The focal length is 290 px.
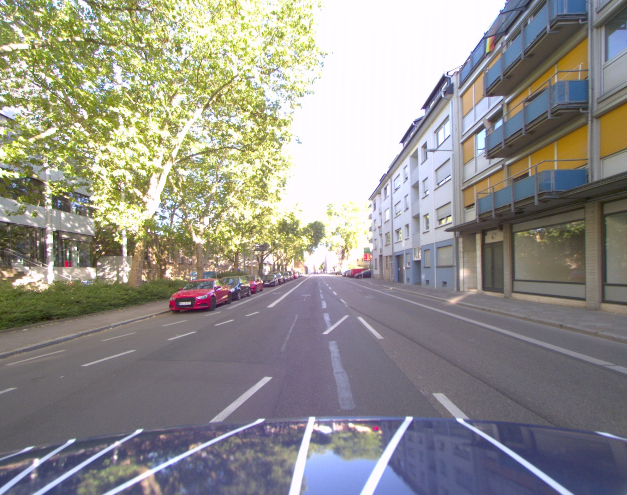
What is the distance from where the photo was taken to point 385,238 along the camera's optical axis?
120 ft

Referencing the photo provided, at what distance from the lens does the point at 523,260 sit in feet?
42.0

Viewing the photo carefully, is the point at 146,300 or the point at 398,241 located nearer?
the point at 146,300

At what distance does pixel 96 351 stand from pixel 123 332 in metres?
2.42

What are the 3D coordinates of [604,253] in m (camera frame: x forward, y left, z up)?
(8.79, -8.84, -0.21)

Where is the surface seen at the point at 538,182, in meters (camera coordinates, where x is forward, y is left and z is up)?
(9.50, -7.21, 2.03)

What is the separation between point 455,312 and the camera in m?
11.0

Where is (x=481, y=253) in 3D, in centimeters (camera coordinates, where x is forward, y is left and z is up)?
(1510, -880, -38)

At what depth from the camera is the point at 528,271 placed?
1278 cm

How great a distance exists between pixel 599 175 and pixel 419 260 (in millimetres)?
15997

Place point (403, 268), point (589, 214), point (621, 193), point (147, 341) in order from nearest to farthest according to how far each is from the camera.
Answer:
point (147, 341), point (621, 193), point (589, 214), point (403, 268)

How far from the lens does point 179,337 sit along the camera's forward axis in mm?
7700

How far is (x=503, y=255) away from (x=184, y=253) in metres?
50.6

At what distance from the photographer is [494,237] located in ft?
47.1

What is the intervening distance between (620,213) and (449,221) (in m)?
11.0

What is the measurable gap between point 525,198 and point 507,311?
3.99 metres

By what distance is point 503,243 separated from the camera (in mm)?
13585

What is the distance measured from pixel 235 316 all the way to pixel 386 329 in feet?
19.5

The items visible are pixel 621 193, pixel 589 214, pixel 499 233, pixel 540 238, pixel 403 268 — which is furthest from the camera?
pixel 403 268

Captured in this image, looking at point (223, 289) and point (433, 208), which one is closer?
point (223, 289)

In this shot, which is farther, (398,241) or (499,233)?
(398,241)

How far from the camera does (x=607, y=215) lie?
8775 mm

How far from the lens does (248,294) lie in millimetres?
19239
